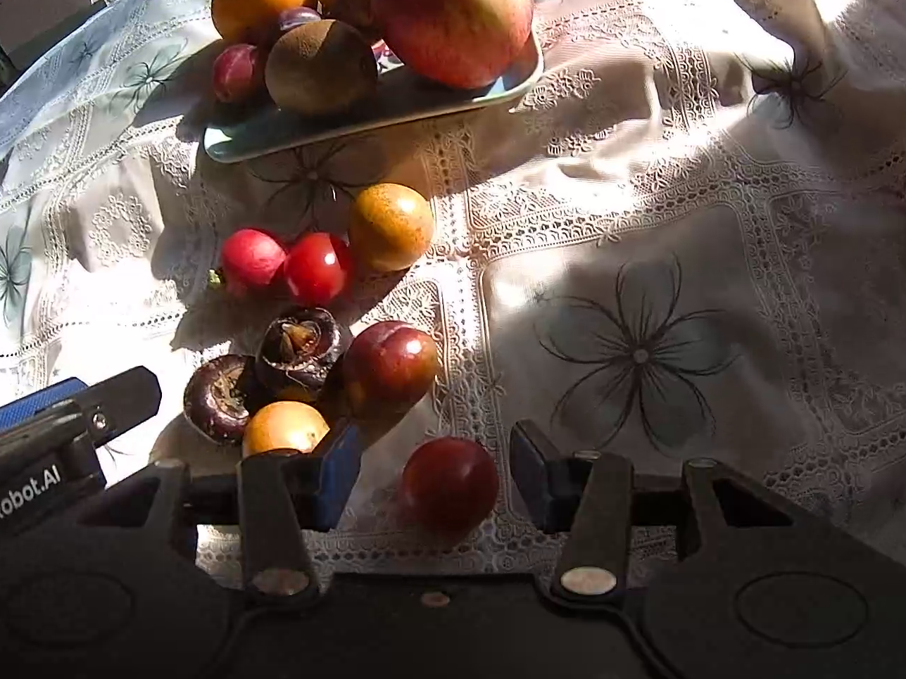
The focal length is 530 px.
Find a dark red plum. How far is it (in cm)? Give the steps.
Position in the image: (450, 492)
Endpoints: (403, 468), (495, 504)
Size in pixels = sqrt((495 - 403)^2 + (504 - 468)^2) = 99 px
Actual size ≈ 3.4 cm
Depth = focal length * actual size / size in pixels = 530 * 3.4 / 99 = 18.2 cm
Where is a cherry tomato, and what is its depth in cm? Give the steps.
Position in the image: (317, 267)
Endpoints: (303, 236), (325, 305)
Size in pixels = sqrt((325 - 303)^2 + (305 - 236)^2) = 72 px
Actual size ≈ 3.3 cm
Depth = focal length * actual size / size in pixels = 530 * 3.3 / 72 = 24.3 cm
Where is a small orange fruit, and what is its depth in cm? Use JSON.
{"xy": [284, 429], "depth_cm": 18.8}
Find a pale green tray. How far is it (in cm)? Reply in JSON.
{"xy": [256, 141], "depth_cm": 25.8}
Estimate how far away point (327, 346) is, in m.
0.211
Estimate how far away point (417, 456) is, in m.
0.178
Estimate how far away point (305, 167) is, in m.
0.258
